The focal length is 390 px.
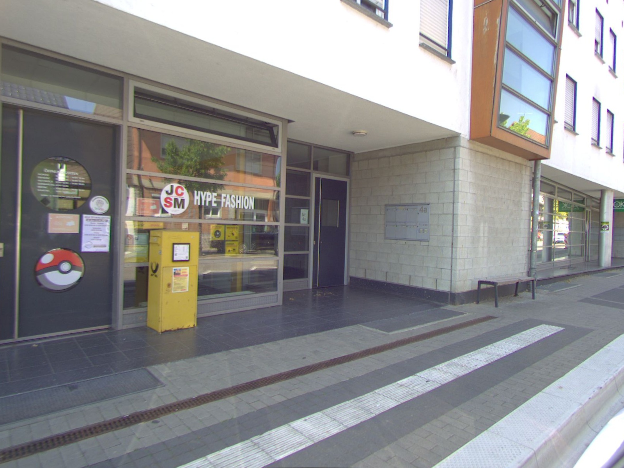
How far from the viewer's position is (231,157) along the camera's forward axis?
7.30m

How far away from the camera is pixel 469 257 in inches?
288

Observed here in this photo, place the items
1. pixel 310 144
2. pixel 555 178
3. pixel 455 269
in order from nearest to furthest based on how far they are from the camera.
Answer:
pixel 455 269 < pixel 310 144 < pixel 555 178

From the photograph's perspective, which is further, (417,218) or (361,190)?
(361,190)

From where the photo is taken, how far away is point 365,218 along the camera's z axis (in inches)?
346

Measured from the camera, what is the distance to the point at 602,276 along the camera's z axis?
12246 millimetres

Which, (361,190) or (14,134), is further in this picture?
(361,190)

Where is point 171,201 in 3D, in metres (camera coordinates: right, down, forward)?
(-1.89, -0.42, 5.19)

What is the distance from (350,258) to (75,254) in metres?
5.85

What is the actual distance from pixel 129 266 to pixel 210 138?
2.02 m

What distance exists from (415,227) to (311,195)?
2.25 m

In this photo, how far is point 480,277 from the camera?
7.60 metres

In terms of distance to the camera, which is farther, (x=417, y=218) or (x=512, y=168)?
(x=512, y=168)

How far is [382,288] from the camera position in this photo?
27.5 feet

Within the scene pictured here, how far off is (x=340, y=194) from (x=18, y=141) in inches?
240

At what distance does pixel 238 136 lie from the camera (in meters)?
5.86

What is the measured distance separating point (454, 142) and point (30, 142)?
645 cm

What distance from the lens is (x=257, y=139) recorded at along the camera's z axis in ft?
20.1

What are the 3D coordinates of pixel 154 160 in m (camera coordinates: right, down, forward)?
(-3.97, -1.77, 9.72)

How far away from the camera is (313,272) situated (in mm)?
8336

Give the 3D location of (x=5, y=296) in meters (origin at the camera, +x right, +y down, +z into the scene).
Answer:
(-3.21, 0.63, 4.06)

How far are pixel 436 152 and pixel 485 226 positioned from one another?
5.72 feet

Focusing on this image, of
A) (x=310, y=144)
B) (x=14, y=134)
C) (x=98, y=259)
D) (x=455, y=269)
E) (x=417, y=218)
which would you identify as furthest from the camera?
(x=310, y=144)
